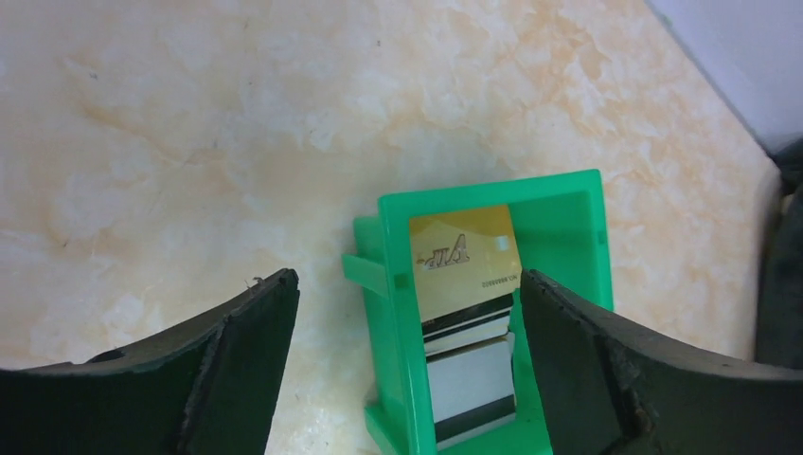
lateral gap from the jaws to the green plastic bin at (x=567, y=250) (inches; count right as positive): +3.4
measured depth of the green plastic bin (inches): 8.7
